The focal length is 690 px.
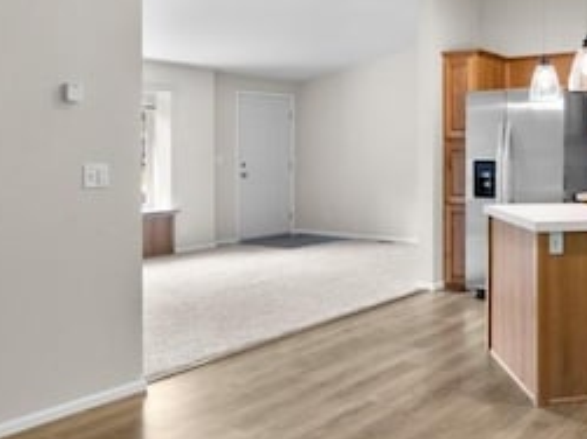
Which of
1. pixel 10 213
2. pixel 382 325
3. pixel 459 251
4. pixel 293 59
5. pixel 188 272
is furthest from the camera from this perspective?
pixel 293 59

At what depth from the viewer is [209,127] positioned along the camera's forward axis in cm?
923

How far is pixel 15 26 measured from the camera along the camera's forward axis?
3.32 m

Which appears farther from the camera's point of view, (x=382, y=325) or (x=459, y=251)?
(x=459, y=251)

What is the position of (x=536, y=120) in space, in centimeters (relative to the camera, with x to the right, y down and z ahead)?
(193, -79, 518)

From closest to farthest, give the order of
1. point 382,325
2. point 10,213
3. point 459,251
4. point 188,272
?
point 10,213 → point 382,325 → point 459,251 → point 188,272

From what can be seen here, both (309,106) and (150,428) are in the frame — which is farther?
(309,106)

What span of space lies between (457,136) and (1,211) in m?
3.64

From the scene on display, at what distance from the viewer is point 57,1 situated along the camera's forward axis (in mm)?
3429

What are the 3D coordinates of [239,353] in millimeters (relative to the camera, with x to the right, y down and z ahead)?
(-270, 786, 4392)

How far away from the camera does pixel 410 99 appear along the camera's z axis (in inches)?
348

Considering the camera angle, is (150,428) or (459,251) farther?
(459,251)

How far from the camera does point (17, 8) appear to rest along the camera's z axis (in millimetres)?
3317

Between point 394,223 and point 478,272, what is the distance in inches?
143

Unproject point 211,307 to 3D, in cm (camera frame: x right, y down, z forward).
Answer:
(-56, 66, 570)

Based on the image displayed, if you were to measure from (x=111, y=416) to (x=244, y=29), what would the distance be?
4810mm

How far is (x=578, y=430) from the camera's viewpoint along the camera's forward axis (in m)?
2.89

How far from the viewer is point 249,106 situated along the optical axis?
9.79 meters

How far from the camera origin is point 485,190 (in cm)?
551

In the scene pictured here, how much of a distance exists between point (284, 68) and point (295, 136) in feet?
4.23

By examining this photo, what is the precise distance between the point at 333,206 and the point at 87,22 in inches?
261

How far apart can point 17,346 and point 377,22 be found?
17.7 ft

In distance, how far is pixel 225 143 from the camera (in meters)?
9.54
